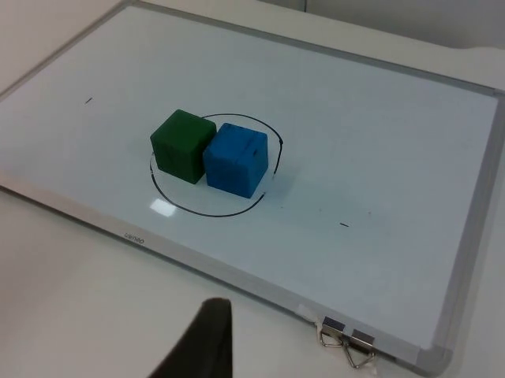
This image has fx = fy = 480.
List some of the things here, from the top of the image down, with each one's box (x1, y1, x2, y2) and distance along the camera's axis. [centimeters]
whiteboard: [0, 8, 497, 349], 47.4 cm
green cube: [151, 109, 216, 183], 47.5 cm
blue cube: [203, 123, 268, 198], 45.7 cm
metal binder clip: [318, 317, 376, 369], 38.9 cm

